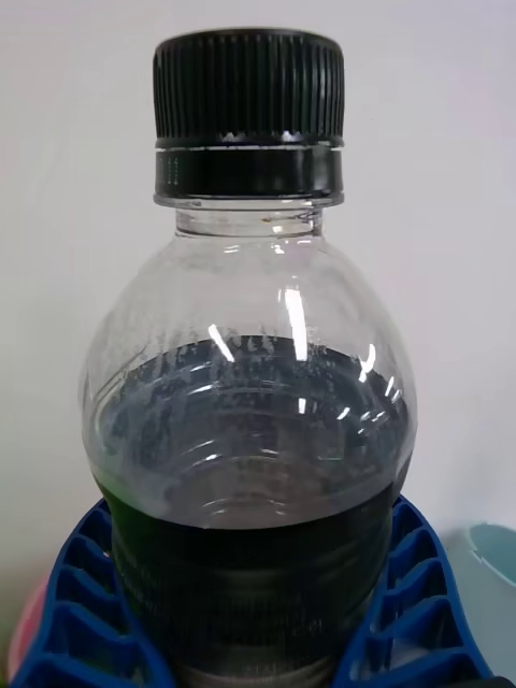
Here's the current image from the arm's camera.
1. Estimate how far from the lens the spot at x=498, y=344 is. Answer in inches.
17.6 inches
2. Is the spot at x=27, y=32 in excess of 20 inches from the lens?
No
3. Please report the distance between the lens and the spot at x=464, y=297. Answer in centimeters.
40.5 centimeters
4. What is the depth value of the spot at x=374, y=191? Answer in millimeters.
328 millimeters
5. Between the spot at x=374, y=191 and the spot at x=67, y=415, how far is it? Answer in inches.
10.8 inches
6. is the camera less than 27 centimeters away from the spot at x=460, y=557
No
